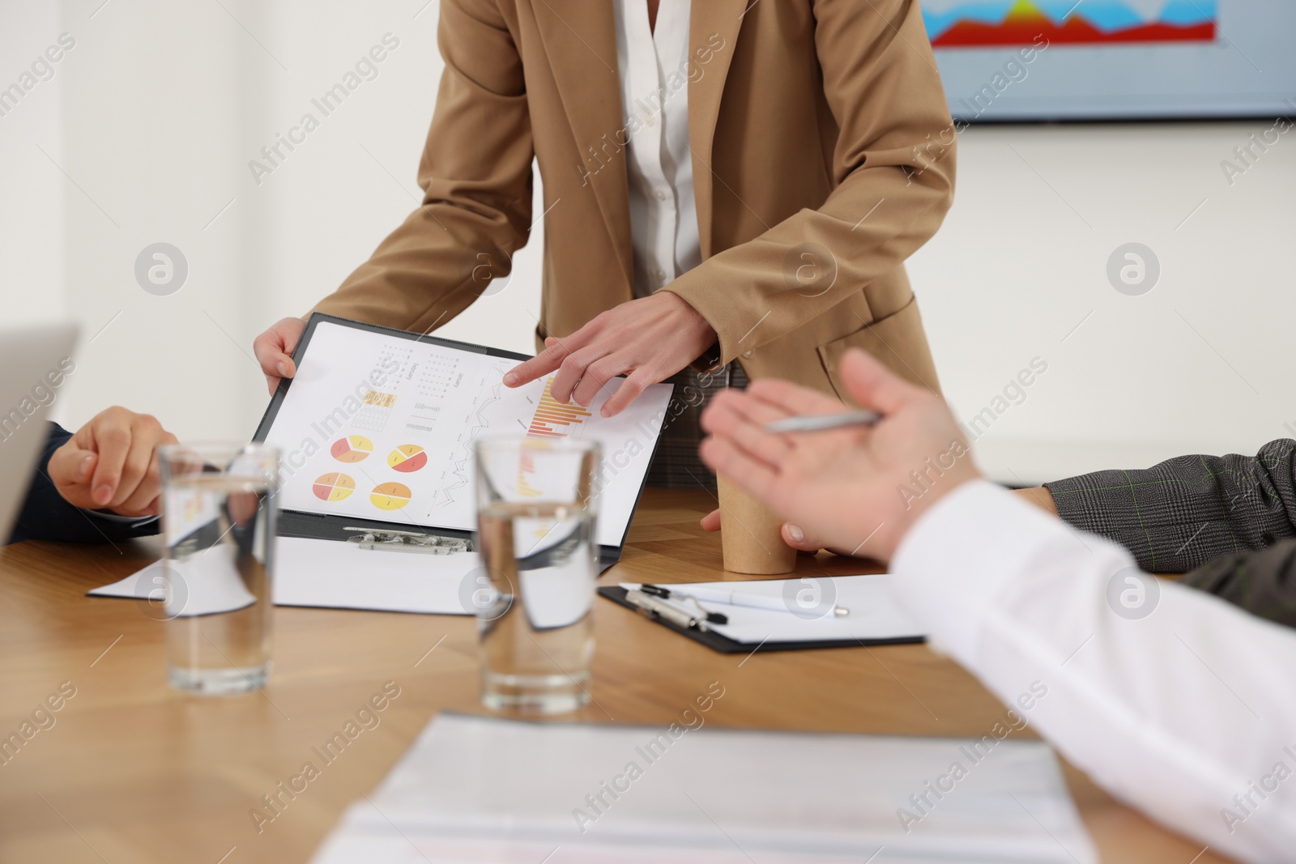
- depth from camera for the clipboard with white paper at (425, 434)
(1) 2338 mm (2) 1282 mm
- 2
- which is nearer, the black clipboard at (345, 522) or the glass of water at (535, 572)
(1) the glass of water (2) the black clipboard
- 1
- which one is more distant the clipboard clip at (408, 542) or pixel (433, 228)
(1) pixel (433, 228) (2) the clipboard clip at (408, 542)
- 1
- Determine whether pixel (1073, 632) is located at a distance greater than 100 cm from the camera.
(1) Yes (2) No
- 2
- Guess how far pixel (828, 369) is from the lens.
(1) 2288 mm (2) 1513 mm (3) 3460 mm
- 2
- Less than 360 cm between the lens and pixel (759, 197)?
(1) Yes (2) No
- 1
